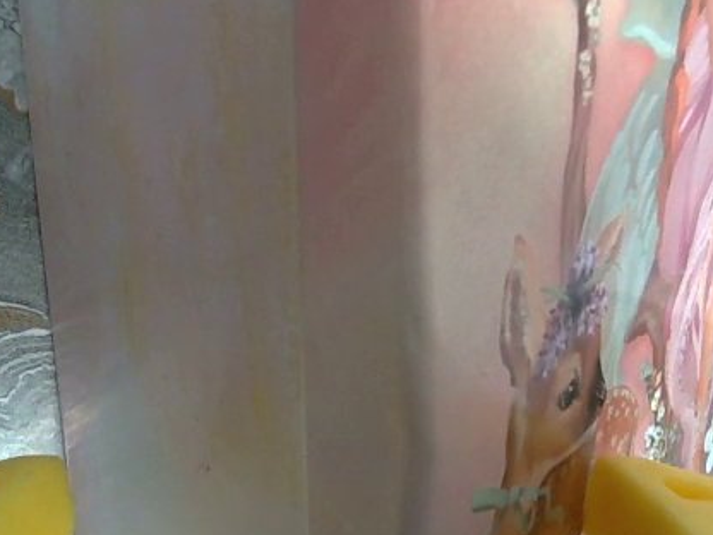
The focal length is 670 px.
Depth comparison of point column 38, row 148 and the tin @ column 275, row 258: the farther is point column 38, row 148.
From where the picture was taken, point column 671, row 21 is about 3in away.
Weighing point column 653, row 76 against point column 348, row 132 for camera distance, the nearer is point column 348, row 132.
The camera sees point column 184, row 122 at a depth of 3in.
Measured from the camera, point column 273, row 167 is 3in away.
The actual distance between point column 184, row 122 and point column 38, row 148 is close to 2in.
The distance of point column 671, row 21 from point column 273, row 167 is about 2in.
